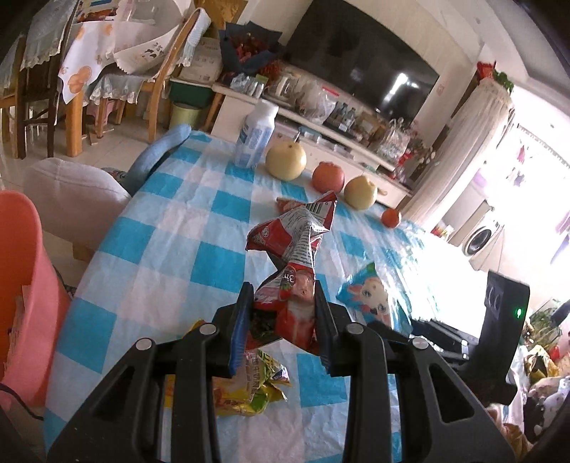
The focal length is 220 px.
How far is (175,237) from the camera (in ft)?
0.74

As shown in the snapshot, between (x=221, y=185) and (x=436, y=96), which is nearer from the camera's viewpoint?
(x=221, y=185)

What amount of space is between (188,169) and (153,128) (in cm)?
112.3

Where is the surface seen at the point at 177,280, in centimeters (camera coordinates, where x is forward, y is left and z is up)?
(19.1, 10.1, -4.7)

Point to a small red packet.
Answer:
(285, 204)

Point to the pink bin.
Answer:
(21,285)

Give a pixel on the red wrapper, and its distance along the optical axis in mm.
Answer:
[295,268], 106 mm

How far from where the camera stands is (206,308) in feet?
0.61

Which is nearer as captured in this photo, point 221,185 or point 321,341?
point 321,341

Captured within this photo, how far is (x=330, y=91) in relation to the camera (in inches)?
46.86

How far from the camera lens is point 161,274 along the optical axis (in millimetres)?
186

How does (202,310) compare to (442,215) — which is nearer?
(202,310)

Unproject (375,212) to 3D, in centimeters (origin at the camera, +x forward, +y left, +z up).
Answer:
(55.3, -25.5, 5.3)

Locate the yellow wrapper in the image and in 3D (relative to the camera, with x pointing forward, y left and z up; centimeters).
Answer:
(249,388), at (12.2, 2.2, -10.8)

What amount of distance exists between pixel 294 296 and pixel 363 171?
5.417 ft

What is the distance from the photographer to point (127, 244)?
0.614ft

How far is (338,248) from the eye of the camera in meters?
0.35

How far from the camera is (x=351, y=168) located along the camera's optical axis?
5.008 ft

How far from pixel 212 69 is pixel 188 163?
4.051 feet

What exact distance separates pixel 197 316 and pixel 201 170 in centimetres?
25.4

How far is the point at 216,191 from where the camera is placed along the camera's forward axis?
319mm
